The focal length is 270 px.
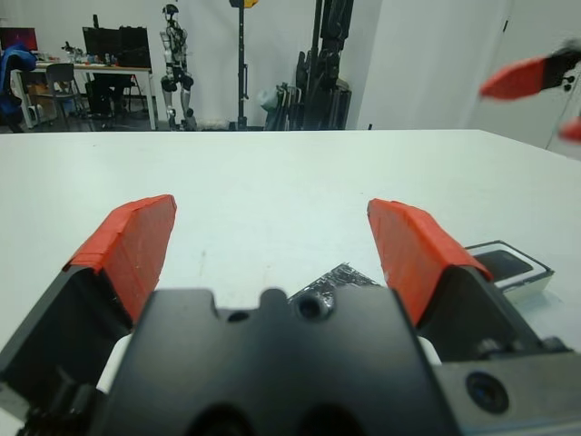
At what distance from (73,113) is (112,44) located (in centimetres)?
69.2

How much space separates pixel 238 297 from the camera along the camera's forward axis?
0.647 feet

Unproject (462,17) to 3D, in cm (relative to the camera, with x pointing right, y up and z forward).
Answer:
(150.6, 167.5, 211.5)

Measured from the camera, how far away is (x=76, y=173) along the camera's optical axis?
1.136ft

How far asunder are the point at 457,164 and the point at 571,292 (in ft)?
1.217

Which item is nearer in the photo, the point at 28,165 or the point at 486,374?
the point at 486,374

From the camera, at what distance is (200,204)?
308mm

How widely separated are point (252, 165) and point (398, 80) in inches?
95.95

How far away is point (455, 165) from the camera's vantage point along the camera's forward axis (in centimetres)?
53.2

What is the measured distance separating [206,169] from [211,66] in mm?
2267

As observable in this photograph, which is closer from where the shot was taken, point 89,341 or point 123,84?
point 89,341

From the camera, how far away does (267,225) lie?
28.4 centimetres

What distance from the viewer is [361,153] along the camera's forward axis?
1.776ft

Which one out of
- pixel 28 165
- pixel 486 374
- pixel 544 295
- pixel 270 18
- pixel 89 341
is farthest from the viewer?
pixel 270 18

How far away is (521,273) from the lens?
222mm

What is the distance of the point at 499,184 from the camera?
18.28 inches

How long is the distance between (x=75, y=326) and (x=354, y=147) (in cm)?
59.3

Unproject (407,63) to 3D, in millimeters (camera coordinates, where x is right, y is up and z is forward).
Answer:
(1100, 1356, 2231)

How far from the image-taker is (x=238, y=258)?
234mm

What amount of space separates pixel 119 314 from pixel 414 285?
0.302 feet

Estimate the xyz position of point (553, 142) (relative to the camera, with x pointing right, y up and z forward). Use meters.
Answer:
(2.127, 0.654, 2.008)

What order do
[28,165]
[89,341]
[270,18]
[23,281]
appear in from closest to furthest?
[89,341] → [23,281] → [28,165] → [270,18]

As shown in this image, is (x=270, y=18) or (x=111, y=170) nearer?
(x=111, y=170)
